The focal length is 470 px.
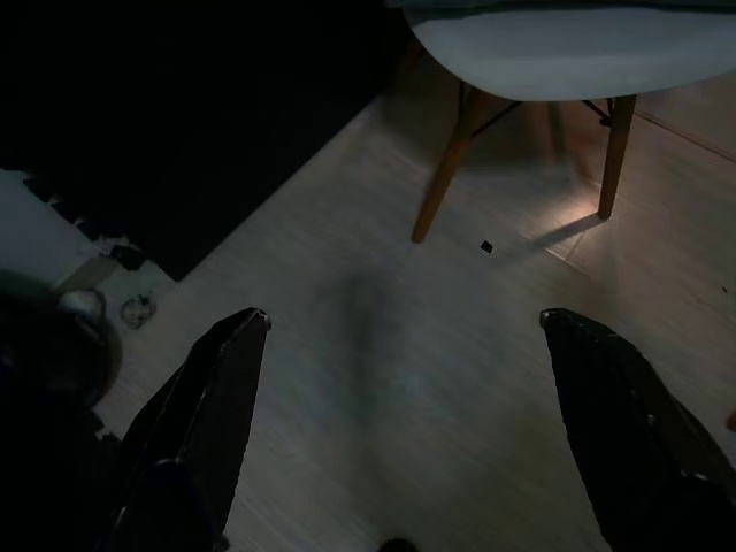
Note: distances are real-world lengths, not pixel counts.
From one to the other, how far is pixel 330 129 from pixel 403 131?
154 mm

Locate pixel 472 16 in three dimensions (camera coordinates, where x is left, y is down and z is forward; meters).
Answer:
(-0.107, -0.276, 0.493)

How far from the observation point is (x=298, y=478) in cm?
73.7

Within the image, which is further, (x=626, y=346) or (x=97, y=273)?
(x=97, y=273)

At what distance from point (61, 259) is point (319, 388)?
493 mm

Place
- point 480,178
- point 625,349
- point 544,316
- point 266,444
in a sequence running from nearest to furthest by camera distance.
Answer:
point 625,349 → point 544,316 → point 266,444 → point 480,178

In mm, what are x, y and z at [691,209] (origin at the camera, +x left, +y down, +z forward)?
(-635, -132, 920)

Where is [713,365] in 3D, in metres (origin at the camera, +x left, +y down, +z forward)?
(-0.602, 0.155, 0.819)

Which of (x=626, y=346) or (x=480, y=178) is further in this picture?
(x=480, y=178)

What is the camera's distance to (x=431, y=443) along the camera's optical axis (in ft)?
2.527

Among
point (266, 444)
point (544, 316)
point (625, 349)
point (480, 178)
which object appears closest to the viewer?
point (625, 349)

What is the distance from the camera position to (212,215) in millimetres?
820

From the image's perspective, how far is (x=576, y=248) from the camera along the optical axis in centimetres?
88.9

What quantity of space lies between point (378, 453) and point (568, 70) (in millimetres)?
604

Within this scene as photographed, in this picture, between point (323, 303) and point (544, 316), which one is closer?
point (544, 316)

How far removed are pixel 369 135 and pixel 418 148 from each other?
10.6 centimetres

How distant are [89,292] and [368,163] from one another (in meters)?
0.570

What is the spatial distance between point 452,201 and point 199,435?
890 mm

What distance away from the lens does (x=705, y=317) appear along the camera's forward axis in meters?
0.845

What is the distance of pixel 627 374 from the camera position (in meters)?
0.078

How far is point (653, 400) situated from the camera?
2.90 inches

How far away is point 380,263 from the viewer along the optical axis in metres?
0.880

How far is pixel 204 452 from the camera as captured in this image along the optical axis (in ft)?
0.236
